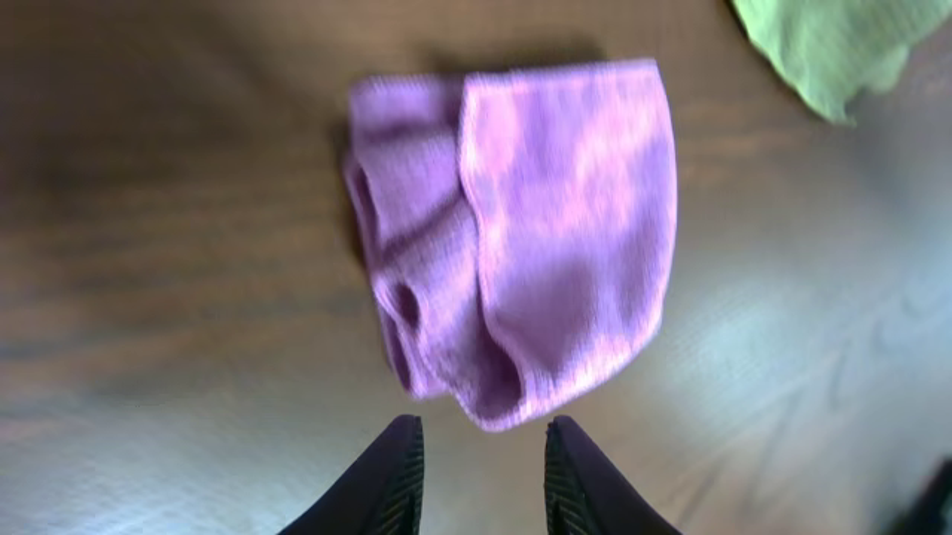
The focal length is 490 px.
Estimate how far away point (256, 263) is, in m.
0.174
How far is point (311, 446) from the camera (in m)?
0.183
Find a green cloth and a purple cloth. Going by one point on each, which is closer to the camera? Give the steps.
Green cloth: at (835, 43), depth ~ 36.6 cm
Purple cloth: at (510, 170), depth ~ 19.7 cm
Compare the depths: 19.7 < 36.6
Closer to the camera: purple cloth
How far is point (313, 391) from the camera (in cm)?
18.3
